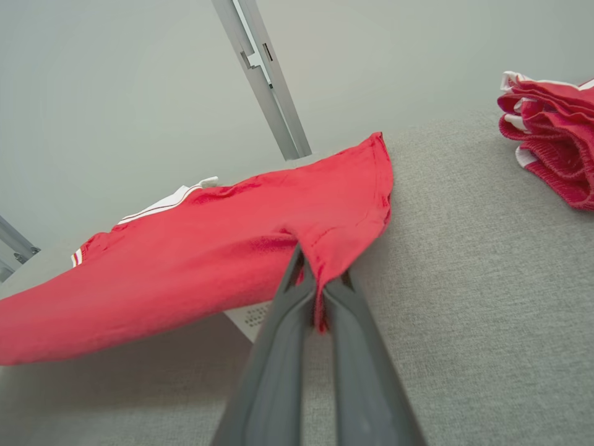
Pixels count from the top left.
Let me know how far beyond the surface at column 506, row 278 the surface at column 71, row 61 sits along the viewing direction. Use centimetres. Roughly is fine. 51 cm
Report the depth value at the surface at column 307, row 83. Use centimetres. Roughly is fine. 67 cm
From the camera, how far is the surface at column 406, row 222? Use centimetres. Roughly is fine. 25 cm
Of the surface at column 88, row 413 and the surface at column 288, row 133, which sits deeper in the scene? the surface at column 288, row 133
